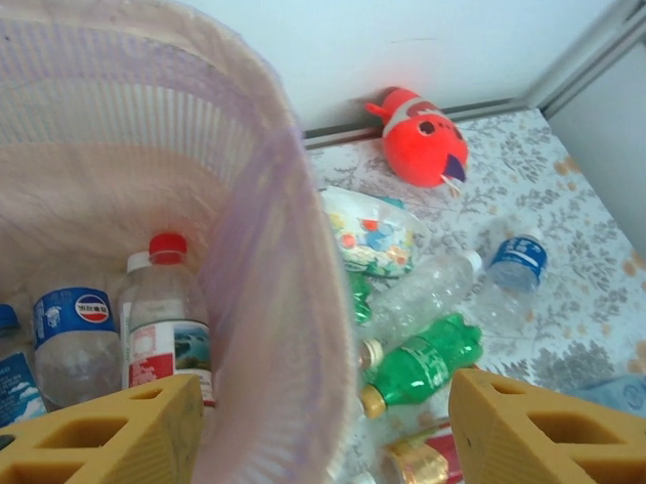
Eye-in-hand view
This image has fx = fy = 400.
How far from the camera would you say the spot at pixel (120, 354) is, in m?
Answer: It's about 0.330 metres away.
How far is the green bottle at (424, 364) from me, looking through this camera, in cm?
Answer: The camera is 41.4 centimetres from the green bottle at (424, 364).
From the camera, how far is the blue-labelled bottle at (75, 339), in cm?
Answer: 30.7 centimetres, roughly.
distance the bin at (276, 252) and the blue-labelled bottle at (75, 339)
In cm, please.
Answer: Just about 21.7 centimetres.
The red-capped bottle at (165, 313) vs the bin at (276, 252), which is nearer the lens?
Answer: That's the bin.
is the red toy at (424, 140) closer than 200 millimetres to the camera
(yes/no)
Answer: No
